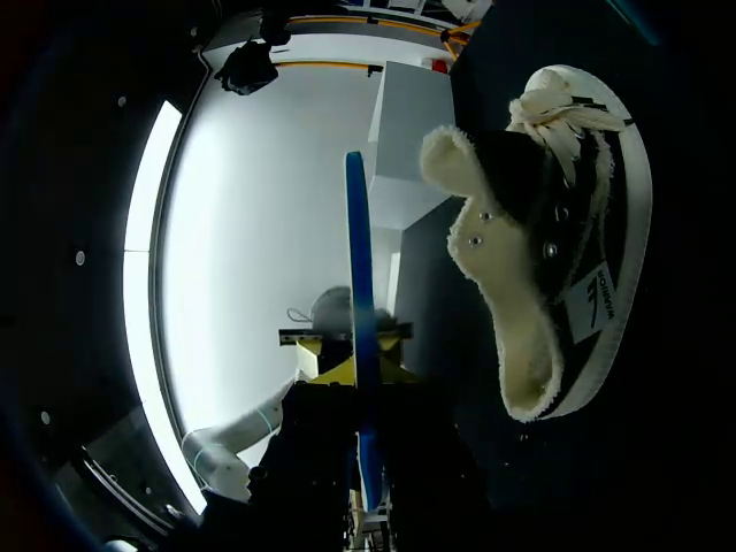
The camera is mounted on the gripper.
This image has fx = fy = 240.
Compute the norm of the vector from the shoe @ (552, 252) to pixel (468, 442). [meters]
About 0.28 m
What's the extra depth of pixel (285, 110) beyond the shoe @ (552, 252)? [meters]
About 1.41 m
is the camera less than 0.4 m away from pixel (468, 442)
Yes
What's the 3D distance pixel (221, 165) to pixel (285, 110)? [meters]
About 0.65 m
the depth at pixel (382, 165)? [meters]
About 0.35 m
Distance of pixel (186, 246) from camera < 1 m?
No
At what distance from the camera does pixel (263, 366) appear? [meters]
About 1.62 m
In this picture, how far from the camera is pixel (221, 165)? [meters]
About 1.49 m
